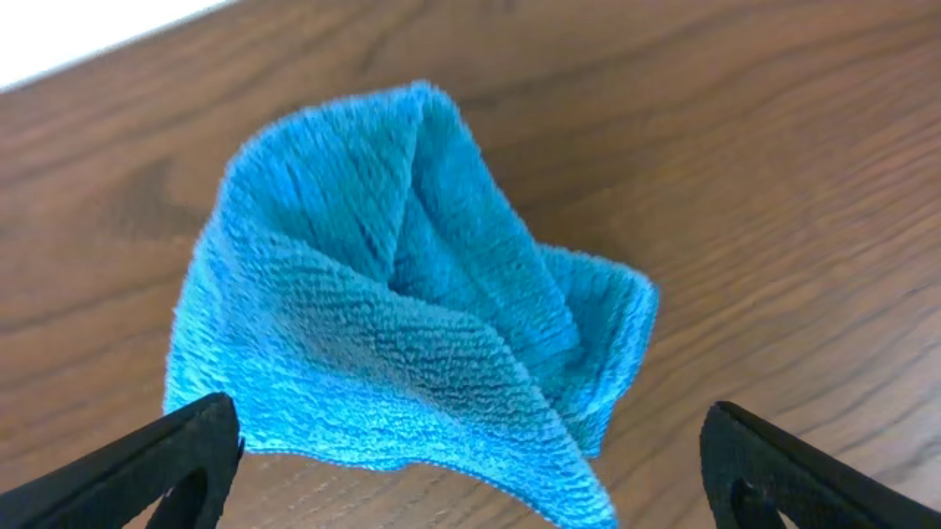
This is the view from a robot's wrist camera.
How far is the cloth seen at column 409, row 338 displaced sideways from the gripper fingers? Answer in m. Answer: Left 0.015 metres.
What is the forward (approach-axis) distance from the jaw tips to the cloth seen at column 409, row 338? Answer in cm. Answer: 3.7 centimetres.
